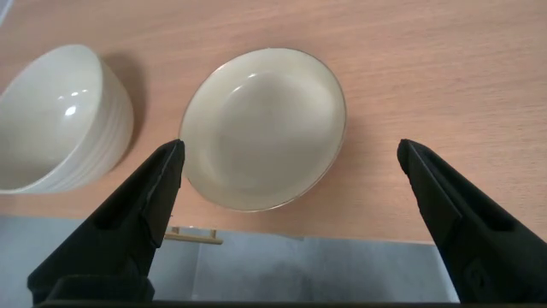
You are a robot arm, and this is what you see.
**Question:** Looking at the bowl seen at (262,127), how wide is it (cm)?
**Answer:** 15.5 cm

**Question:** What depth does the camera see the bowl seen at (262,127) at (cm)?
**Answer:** 27.1 cm

